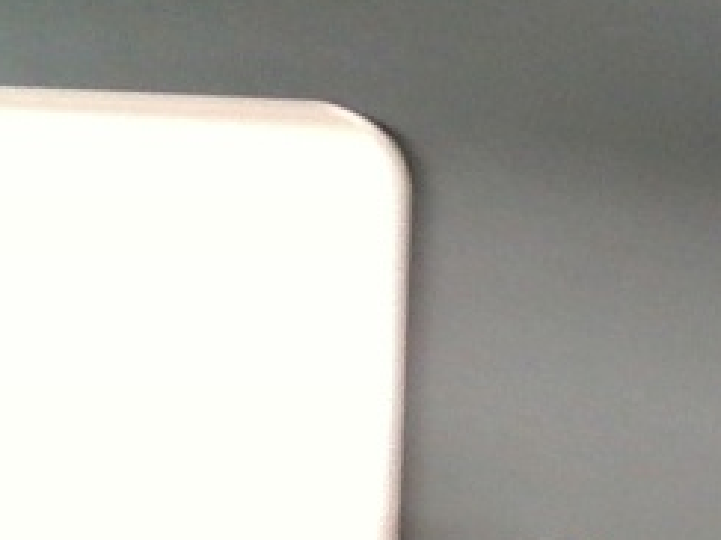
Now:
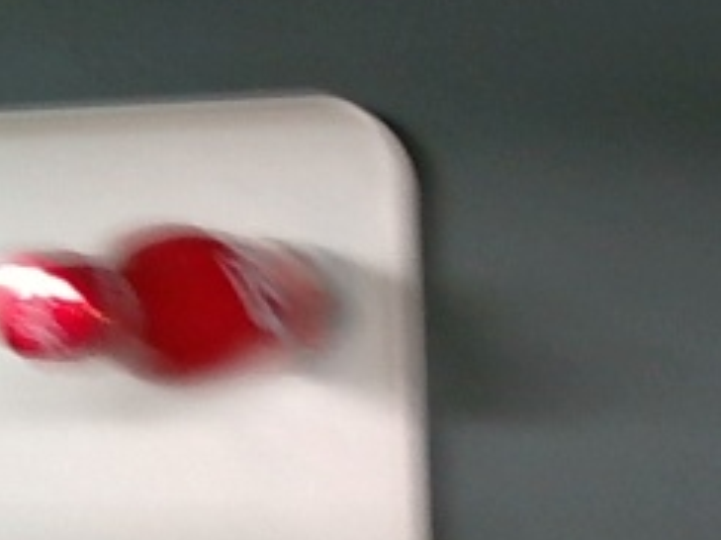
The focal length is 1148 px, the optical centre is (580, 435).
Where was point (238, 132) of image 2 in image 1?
[254, 120]
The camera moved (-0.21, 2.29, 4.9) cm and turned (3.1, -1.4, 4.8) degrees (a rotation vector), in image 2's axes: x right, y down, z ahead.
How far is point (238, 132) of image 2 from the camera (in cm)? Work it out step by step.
Match in image 1: (254, 120)
Lens distortion: small
With the camera's turn undone = (254, 120) rotated by (-3.1, 1.4, -4.8) degrees = (266, 214)
Parallax in y = 214 - 132 = 82 px
Pixels from centre = 214 - 435 = -221 px
Depth = (focal length * move down - pixels from centre * move ahead) / parallax = (1148 * 2.29 - (-221) * 4.9) / 82 = (2628.92 - (-1082.9)) / 82 = 3711.82 / 82 = 45.3 cm
